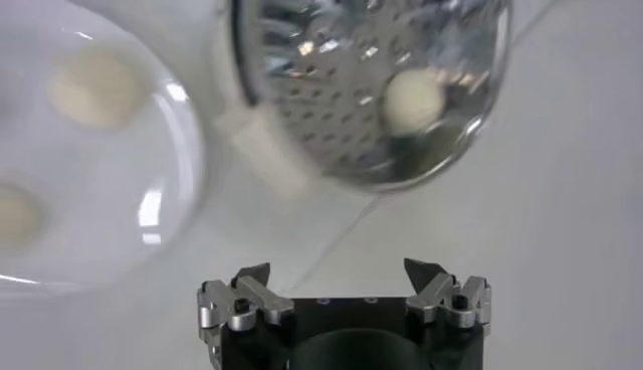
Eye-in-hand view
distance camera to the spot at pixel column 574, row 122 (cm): 55.4
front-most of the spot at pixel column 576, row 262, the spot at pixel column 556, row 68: spot at pixel column 576, row 262
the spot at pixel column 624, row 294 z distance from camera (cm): 46.2
